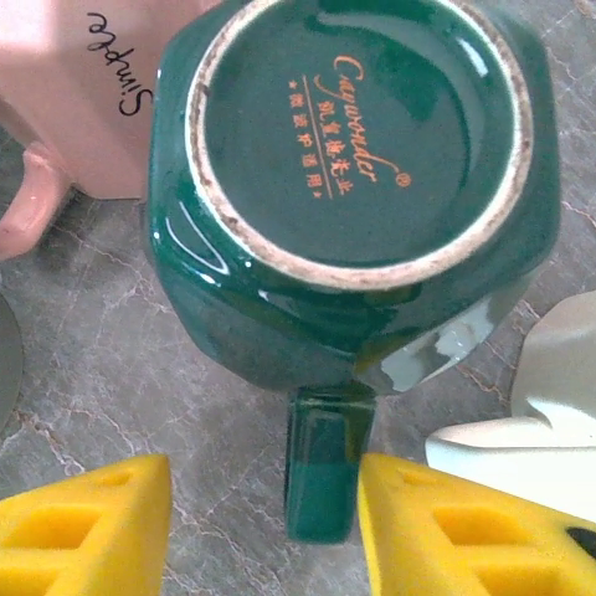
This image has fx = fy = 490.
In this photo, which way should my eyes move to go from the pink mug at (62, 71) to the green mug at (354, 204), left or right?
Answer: right
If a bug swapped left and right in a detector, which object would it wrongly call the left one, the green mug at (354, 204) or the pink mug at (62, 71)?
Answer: the green mug
